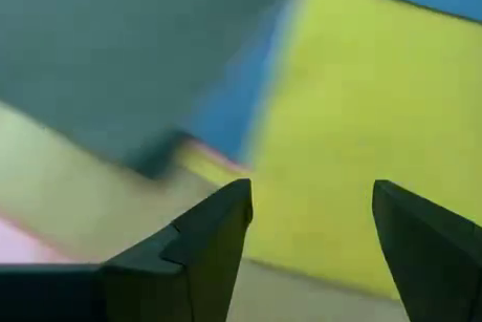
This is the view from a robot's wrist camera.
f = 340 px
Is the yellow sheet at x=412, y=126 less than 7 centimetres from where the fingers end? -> No
